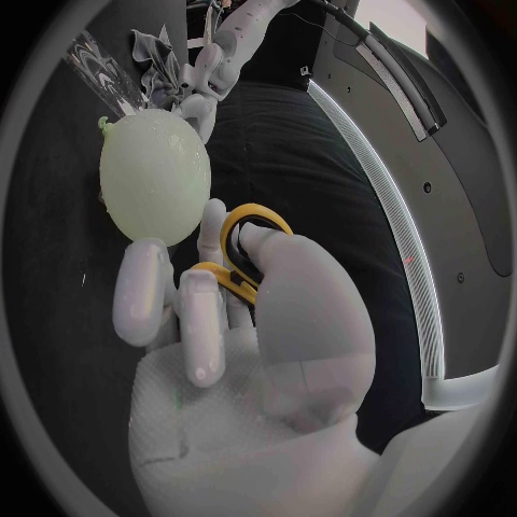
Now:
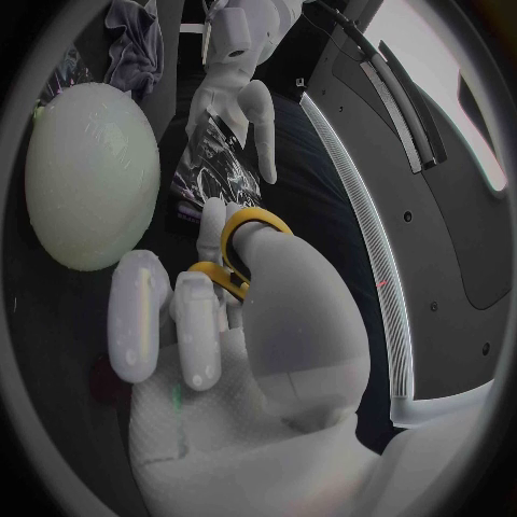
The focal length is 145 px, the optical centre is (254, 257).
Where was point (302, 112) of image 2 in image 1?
[310, 100]
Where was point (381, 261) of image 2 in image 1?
[406, 236]
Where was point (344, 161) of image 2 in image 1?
[358, 141]
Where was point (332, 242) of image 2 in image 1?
[354, 223]
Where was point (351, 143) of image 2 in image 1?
[363, 122]
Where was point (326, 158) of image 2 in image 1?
[341, 141]
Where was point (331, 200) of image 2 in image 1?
[350, 182]
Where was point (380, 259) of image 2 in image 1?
[404, 234]
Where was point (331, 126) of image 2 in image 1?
[341, 108]
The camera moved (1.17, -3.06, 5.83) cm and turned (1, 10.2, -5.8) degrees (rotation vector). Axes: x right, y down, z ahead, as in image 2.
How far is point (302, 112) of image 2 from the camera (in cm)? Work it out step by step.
Match in image 1: (310, 100)
Lens distortion: too large to triangulate
Depth ≈ 181.2 cm
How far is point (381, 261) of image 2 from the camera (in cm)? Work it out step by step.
Match in image 1: (406, 236)
Lens distortion: too large to triangulate
Depth ≈ 103.6 cm
